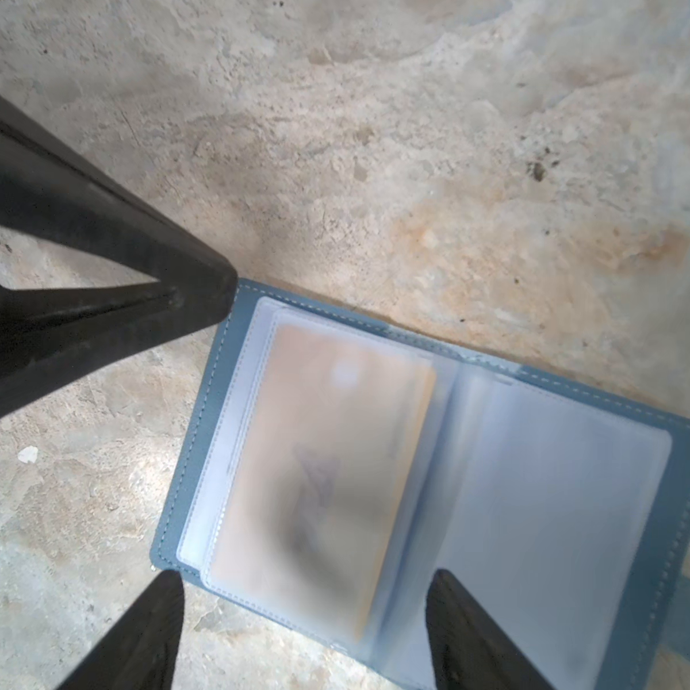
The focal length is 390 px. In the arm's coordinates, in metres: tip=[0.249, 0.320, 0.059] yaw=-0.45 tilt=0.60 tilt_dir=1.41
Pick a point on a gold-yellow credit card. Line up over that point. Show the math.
Gold-yellow credit card: at (326, 472)
Going straight down, the gripper lands at: (313, 543)
Gap right in the image: about 0.005 m
Gap up in the image: about 0.022 m
Image right, in the arm's axes = (cos(yaw), sin(yaw)) = (cos(-0.45), sin(-0.45)) = (0.900, -0.435)
Image up, in the arm's axes = (-sin(yaw), cos(yaw)) = (0.435, 0.900)
Move = gap right * image right + gap up * image up = 0.005 * (0.900, -0.435) + 0.022 * (0.435, 0.900) = (0.014, 0.018) m
Goal = tip + move = (0.249, 0.320) + (0.014, 0.018) = (0.263, 0.338) m
Length of the move = sqrt(0.014^2 + 0.018^2) = 0.023 m
Lined up before the move (within 0.02 m)? 0.023 >= 0.02, so no
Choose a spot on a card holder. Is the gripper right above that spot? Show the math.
Card holder: at (661, 478)
Going straight down, the gripper lands at: (313, 543)
Gap right in the image: about 0.105 m
Gap up in the image: about 0.023 m
Image right, in the arm's axes = (cos(yaw), sin(yaw)) = (cos(-0.45), sin(-0.45)) = (0.900, -0.435)
Image up, in the arm's axes = (-sin(yaw), cos(yaw)) = (0.435, 0.900)
Move = gap right * image right + gap up * image up = 0.105 * (0.900, -0.435) + 0.023 * (0.435, 0.900) = (0.105, -0.025) m
Goal = tip + move = (0.249, 0.320) + (0.105, -0.025) = (0.354, 0.295) m
Length of the move = sqrt(0.105^2 + (-0.025)^2) = 0.108 m
Lined up (within 0.02 m)? 0.108 >= 0.02, so no
